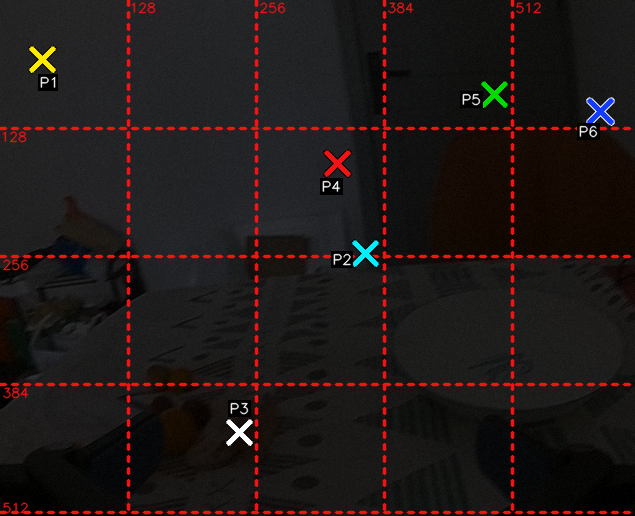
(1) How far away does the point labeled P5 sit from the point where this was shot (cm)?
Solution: 169
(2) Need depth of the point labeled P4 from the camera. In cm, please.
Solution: 186
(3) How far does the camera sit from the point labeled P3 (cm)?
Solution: 35
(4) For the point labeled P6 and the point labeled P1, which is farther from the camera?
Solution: point labeled P1
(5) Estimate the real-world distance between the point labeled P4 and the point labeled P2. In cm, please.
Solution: 38
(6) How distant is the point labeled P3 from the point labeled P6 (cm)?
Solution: 167
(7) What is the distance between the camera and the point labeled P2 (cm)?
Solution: 195
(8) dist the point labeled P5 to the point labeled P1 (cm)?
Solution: 194
